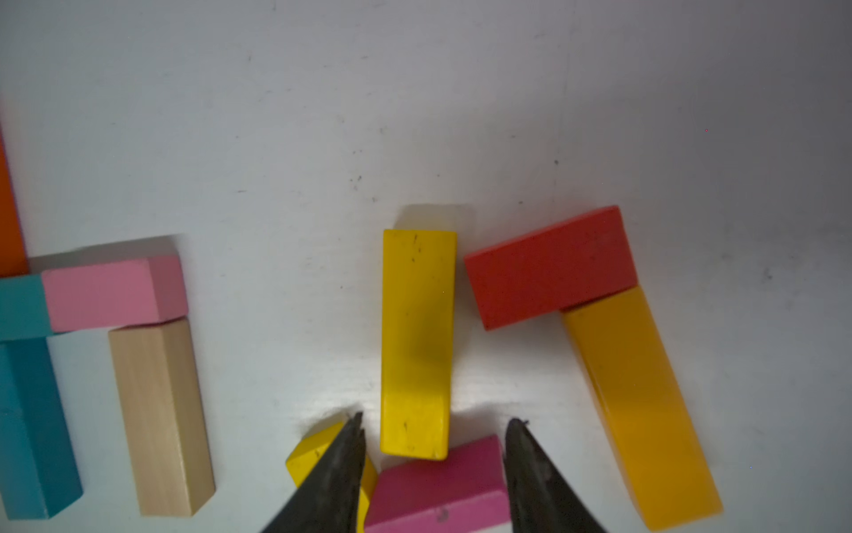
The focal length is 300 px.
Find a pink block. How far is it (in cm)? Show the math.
Position in the image: (125, 293)
Edges: (111, 263), (119, 326)
Size in the image = sqrt((119 - 111)**2 + (326 - 263)**2) = 64 px
Actual size ~ 2.8 cm
Depth = focal length * actual size / size in the image = 300 * 2.8 / 64 = 13.1 cm
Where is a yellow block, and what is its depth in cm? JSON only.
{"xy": [610, 328], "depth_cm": 11.5}
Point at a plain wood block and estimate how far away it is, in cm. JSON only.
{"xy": [152, 350], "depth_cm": 14.1}
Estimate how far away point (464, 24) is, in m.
0.12
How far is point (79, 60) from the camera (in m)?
0.15
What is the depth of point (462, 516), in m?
0.11
